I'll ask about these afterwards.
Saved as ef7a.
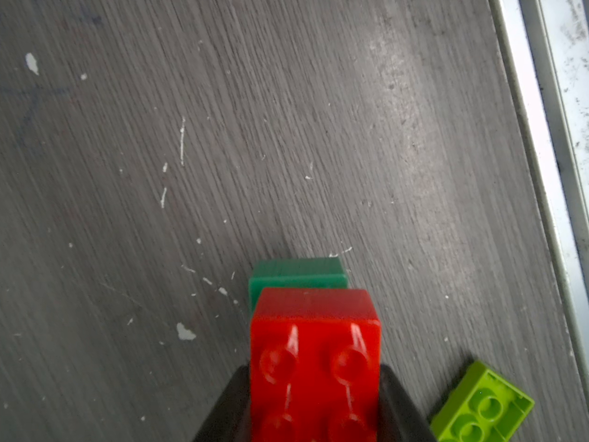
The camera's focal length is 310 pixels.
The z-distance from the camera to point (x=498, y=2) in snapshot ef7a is 14.1 cm.
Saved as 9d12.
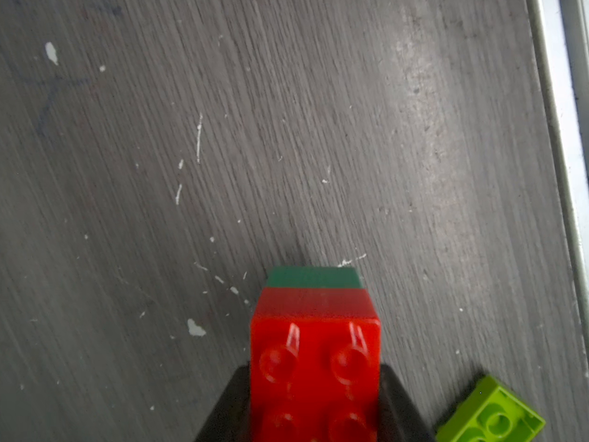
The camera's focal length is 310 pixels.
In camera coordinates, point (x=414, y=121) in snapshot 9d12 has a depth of 14.3 cm.
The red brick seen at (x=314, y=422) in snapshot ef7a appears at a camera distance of 7.3 cm.
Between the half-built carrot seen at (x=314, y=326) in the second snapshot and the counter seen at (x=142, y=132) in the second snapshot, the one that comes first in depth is the half-built carrot.
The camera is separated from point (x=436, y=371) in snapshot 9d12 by 16.5 cm.
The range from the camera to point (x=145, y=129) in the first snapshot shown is 15.0 cm.
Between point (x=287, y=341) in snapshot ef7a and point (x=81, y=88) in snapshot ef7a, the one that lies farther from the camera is point (x=81, y=88) in snapshot ef7a.
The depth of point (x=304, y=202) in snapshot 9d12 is 15.1 cm.
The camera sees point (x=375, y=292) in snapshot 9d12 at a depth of 15.8 cm.
